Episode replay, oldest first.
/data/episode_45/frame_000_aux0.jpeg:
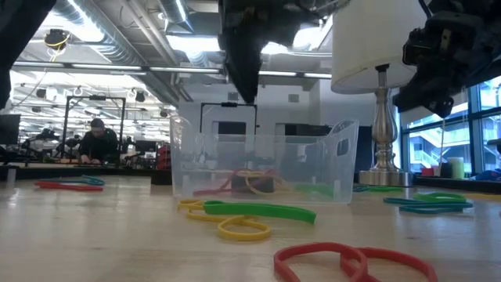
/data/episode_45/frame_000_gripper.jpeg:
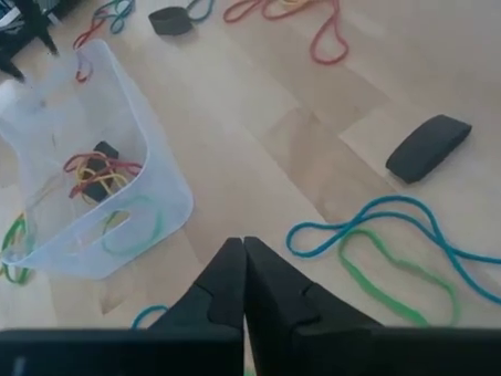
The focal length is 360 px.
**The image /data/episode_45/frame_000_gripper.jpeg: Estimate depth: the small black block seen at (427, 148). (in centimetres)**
22.3 cm.

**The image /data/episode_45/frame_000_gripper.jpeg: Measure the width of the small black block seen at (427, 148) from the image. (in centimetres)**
2.5 cm.

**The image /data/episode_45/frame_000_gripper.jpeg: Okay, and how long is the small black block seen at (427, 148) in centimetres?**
5.0 cm.

